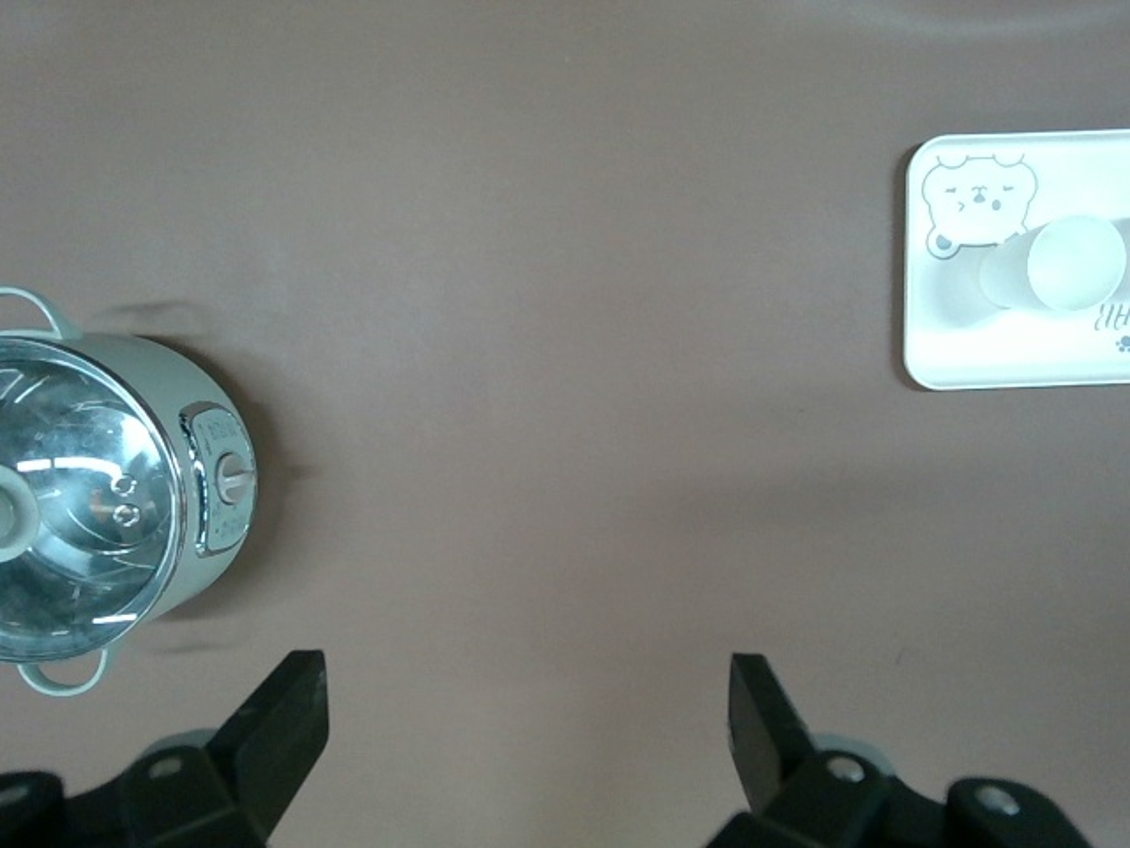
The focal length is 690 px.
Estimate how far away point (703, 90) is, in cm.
59.4
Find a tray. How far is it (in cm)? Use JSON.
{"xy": [979, 189], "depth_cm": 60.3}
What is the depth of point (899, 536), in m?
0.640
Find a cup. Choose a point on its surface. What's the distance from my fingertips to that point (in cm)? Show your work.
Where the fingertips would meet: pixel (527, 690), depth ≈ 16.4 cm
Cup: pixel (1062, 265), depth ≈ 55.0 cm
Ahead = object depth − fingertip depth = 55.0 − 16.4 = 38.6 cm
Right of the fingertips ≈ 40.9 cm
Down from the fingertips ≈ -19.7 cm
Straight-line distance = √(ahead² + right² + down²) = √(38.6² + 40.9² + (-19.7)²) = 59.6 cm
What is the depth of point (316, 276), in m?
0.609
